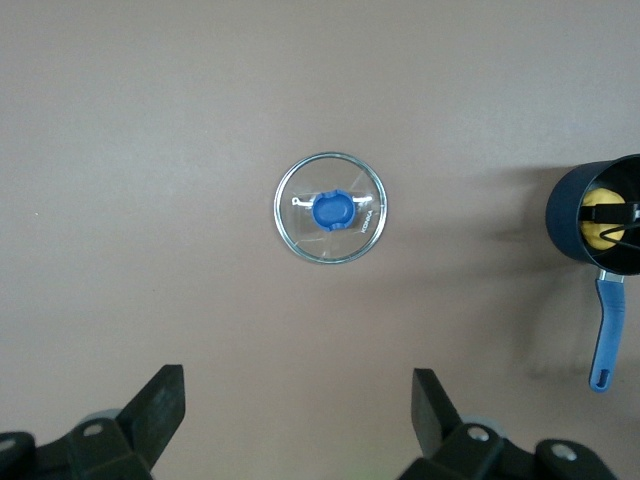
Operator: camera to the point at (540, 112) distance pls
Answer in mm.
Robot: approx. 593 millimeters
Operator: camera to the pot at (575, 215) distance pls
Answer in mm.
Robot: approx. 538 millimeters
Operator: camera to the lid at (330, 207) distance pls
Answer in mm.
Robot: approx. 545 millimeters
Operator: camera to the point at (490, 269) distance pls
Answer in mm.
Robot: approx. 623 millimeters
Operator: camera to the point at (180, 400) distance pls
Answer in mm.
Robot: approx. 149 millimeters
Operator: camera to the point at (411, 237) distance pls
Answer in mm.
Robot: approx. 611 millimeters
